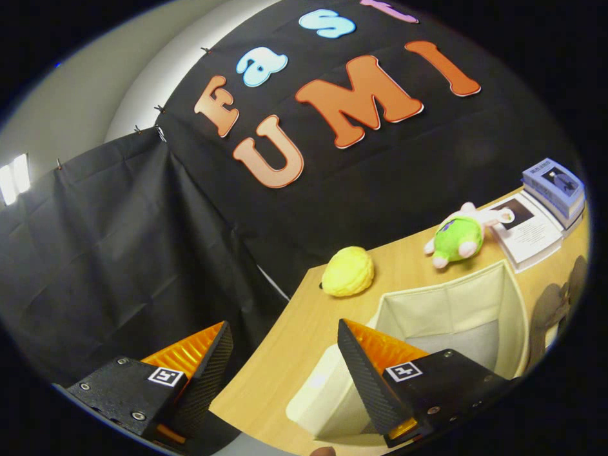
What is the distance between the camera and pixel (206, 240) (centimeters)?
96.9 cm
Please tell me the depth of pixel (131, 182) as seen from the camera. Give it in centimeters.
80.0 cm
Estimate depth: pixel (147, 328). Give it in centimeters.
61.8 cm
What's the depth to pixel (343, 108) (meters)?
0.605 m
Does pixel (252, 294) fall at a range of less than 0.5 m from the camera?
nope
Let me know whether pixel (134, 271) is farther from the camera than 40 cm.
yep
